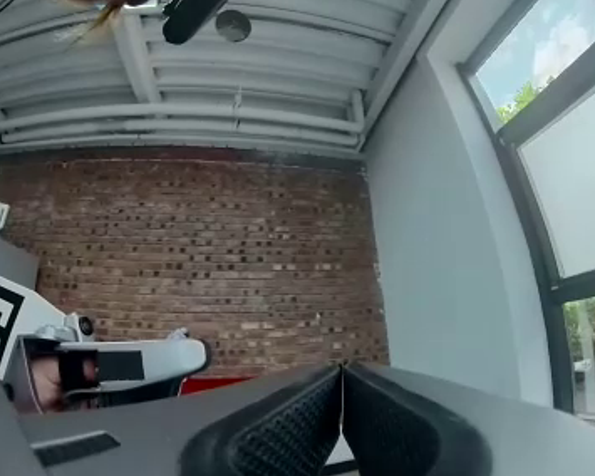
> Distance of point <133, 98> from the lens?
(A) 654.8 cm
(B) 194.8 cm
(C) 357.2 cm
(B) 194.8 cm
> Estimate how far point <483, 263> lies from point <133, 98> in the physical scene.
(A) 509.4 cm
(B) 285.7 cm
(B) 285.7 cm
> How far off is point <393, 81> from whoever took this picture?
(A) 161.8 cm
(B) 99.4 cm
(A) 161.8 cm
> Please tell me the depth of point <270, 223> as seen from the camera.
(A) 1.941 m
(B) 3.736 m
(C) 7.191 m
(A) 1.941 m
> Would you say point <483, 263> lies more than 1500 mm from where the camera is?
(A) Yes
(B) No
(B) No
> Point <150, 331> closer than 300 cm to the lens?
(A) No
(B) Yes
(B) Yes
